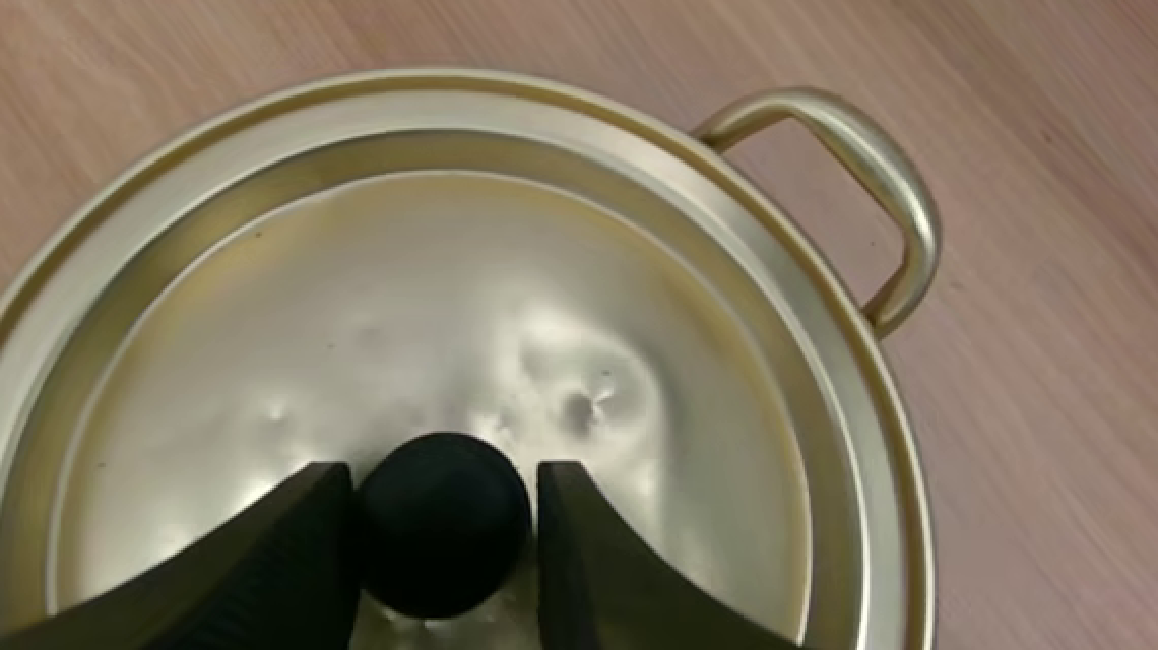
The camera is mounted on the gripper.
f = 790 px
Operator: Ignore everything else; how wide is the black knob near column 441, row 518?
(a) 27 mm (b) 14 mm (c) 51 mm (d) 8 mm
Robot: (a) 27 mm
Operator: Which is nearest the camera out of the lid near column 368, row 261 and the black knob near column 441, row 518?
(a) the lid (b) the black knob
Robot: (b) the black knob
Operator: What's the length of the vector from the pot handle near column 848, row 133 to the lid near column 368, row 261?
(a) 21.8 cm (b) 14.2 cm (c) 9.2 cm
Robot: (c) 9.2 cm
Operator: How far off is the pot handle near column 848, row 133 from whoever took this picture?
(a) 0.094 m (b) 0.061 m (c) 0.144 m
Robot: (c) 0.144 m
